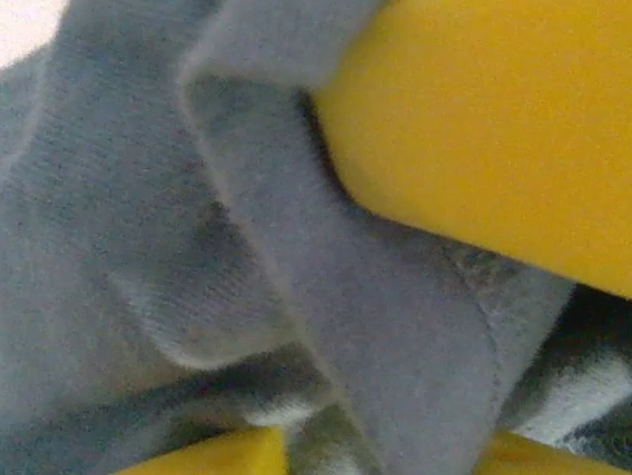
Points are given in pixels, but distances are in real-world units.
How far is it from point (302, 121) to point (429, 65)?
15 millimetres

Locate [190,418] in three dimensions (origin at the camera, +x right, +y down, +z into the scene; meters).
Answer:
(-0.017, 0.025, 0.086)

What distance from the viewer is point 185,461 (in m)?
0.08

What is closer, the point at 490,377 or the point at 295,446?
the point at 490,377

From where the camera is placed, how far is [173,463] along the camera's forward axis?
0.08 meters

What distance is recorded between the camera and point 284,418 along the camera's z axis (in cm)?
8.3

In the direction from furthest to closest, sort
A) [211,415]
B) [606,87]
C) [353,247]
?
[211,415] → [353,247] → [606,87]

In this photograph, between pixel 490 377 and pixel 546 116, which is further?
pixel 490 377

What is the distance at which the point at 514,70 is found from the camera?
37 millimetres

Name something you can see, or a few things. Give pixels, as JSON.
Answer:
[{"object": "blurred t-shirt", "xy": [93, 245]}]

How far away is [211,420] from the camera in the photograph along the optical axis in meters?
0.09

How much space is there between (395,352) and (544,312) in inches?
0.71

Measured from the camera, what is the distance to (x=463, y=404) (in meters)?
0.06

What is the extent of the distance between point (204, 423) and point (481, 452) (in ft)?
0.12

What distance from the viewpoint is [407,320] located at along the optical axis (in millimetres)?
60

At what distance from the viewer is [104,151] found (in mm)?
63

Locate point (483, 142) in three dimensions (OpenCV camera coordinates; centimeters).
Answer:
(1.2, -0.7, 4.1)
